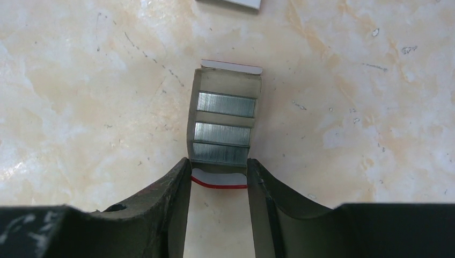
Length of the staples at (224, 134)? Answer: 33 millimeters
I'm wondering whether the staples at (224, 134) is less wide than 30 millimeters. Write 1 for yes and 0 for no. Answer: 1
